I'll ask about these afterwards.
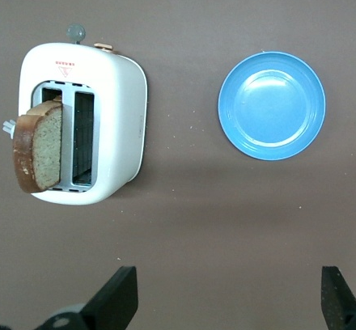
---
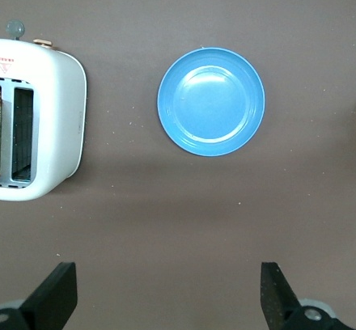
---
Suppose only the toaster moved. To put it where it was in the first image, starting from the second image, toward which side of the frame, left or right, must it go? right
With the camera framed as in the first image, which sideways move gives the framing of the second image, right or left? right
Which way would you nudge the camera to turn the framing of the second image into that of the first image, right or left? left
